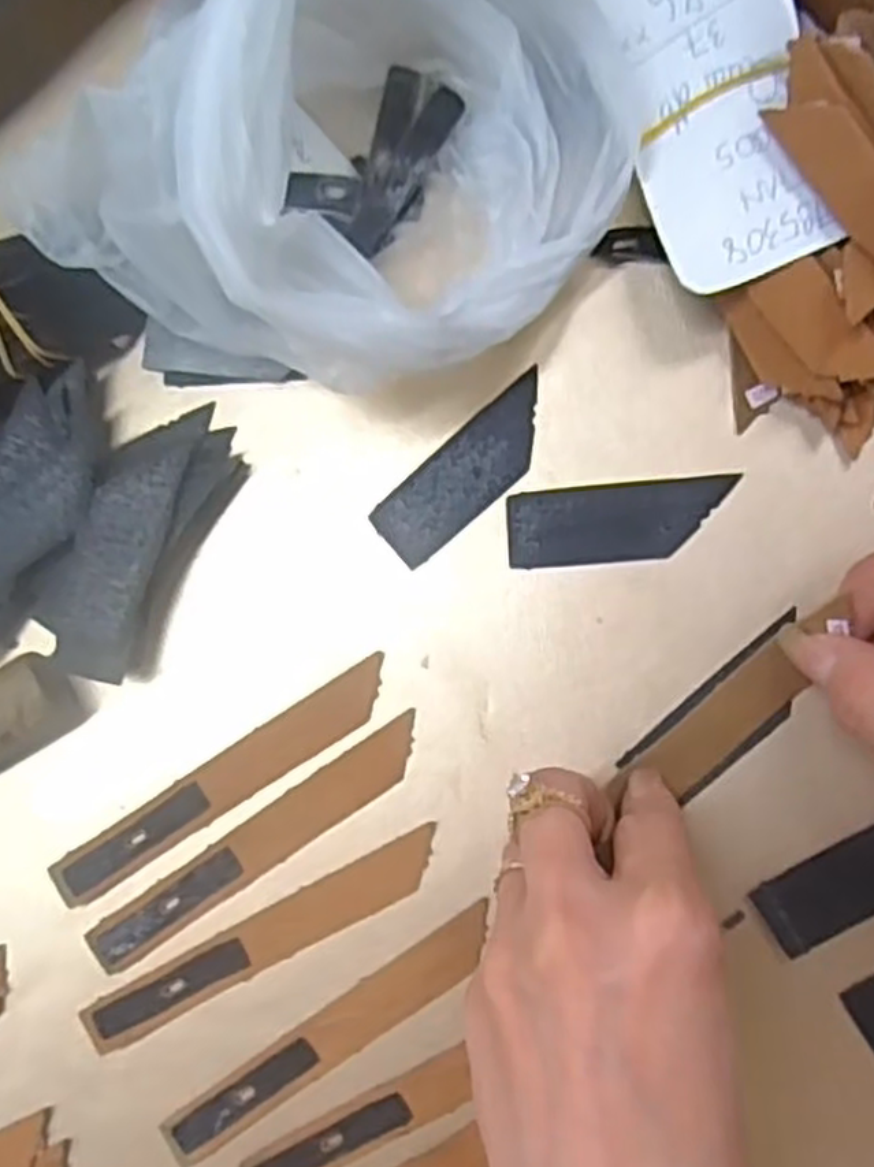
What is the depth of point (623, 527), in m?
0.28
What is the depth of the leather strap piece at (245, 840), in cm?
30.7
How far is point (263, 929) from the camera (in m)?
0.31
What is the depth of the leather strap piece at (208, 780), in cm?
30.9
